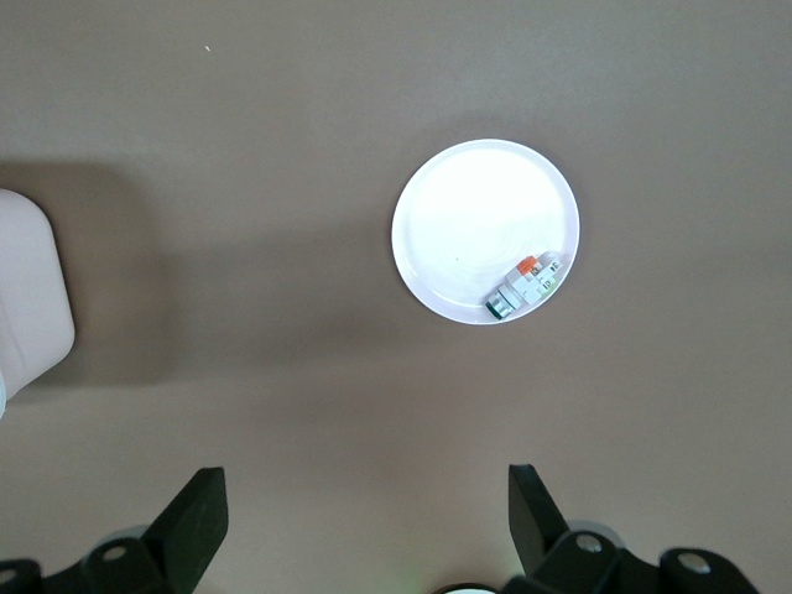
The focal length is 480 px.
Should the TCP slide left or right to align with the small white plate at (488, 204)?
=> right
For alignment with the small white plate, how much vertical motion in the tool frame does the gripper need in millimeters? Number only. Positive means down.
=> -116
How far should I advance the hand so its fingertips are level with the small white plate in millimeters? Number only.
=> 327
